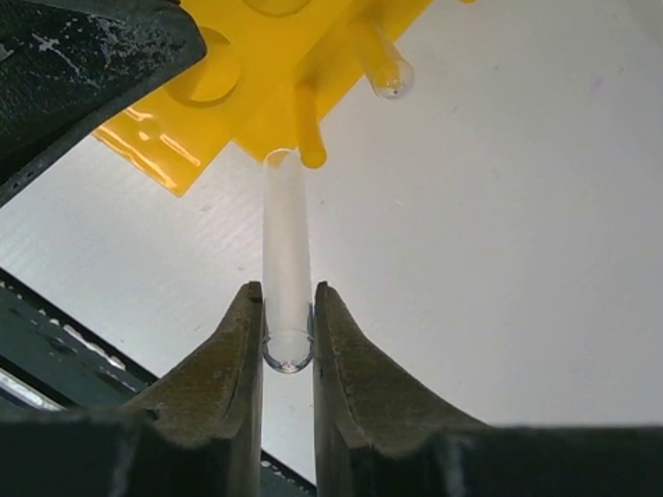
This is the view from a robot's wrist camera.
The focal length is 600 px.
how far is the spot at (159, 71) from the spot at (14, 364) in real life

24.6 cm.

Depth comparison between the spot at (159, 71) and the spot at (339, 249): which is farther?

The spot at (339, 249).

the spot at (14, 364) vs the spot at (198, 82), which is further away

The spot at (14, 364).

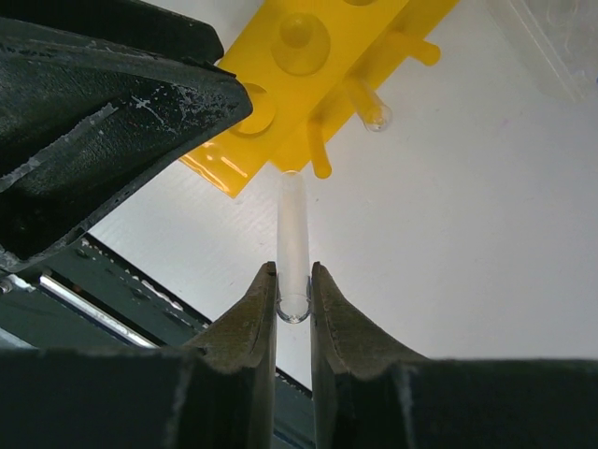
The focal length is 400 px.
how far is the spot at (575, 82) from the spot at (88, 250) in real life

34.0 cm.

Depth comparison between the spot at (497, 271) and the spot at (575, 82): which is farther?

The spot at (497, 271).

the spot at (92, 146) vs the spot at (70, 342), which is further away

The spot at (70, 342).

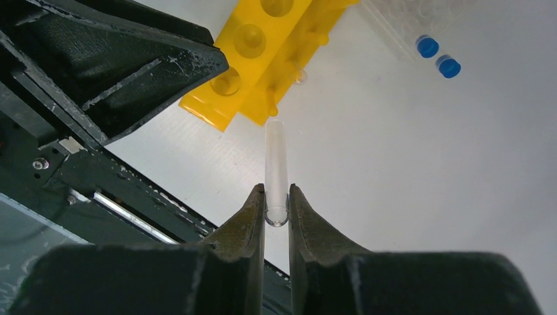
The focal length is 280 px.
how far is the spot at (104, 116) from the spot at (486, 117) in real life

37.6 cm.

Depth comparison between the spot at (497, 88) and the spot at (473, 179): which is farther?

The spot at (473, 179).

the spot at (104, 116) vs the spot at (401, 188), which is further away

The spot at (401, 188).

